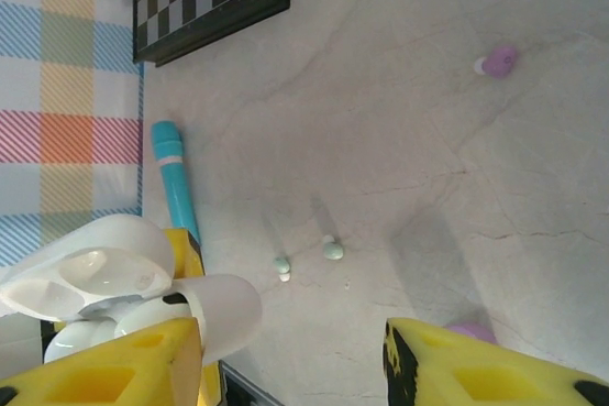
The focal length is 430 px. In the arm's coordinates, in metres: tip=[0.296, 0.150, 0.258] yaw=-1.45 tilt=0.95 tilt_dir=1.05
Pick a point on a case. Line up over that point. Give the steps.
Case: pixel (219, 314)
Where the gripper would land: (601, 245)
Error right in the picture ~ -0.018 m
Error up in the picture ~ 0.004 m
Picture right, in the arm's axes = (cos(yaw), sin(yaw)) = (cos(-1.45), sin(-1.45)) = (0.121, -0.993)
Picture up, in the arm's axes = (-sin(yaw), cos(yaw)) = (0.993, 0.121)
Move = error right * picture right + error up * picture up = -0.018 * (0.121, -0.993) + 0.004 * (0.993, 0.121) = (0.002, 0.018) m
Goal = tip + move = (0.296, 0.150) + (0.002, 0.018) = (0.298, 0.168) m
Length of the move = sqrt(0.002**2 + 0.018**2) = 0.018 m
Lined up before moving (within 0.02 m)? 0.018 < 0.02, so yes
